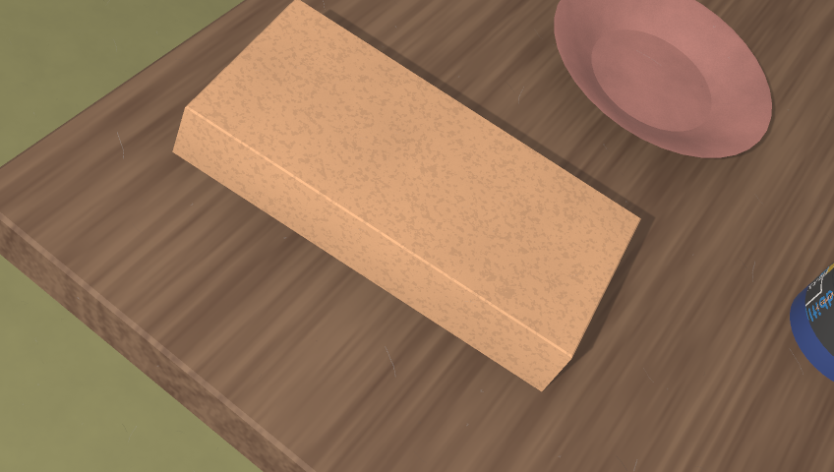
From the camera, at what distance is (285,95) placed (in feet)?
1.896

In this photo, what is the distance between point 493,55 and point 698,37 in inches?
6.06

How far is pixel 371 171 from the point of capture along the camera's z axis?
1.865 ft

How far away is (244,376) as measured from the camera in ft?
1.711

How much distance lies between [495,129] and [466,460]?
0.588 ft

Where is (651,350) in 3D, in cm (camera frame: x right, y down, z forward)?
(12.3, 6.0, 61.2)

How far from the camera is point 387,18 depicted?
69.0 centimetres

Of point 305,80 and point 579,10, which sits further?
point 579,10

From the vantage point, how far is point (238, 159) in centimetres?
56.0

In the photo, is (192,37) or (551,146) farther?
(551,146)

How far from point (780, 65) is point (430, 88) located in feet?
1.006

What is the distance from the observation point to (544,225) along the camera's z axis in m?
0.587

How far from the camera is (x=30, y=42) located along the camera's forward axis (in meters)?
1.682

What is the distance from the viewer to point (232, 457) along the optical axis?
1.420 meters

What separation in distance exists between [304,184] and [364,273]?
0.056 m

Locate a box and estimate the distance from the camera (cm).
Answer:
(410, 190), 57.0 cm

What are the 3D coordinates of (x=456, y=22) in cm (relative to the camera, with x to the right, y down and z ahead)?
(2.4, -13.0, 71.0)

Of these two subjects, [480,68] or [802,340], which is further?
[480,68]
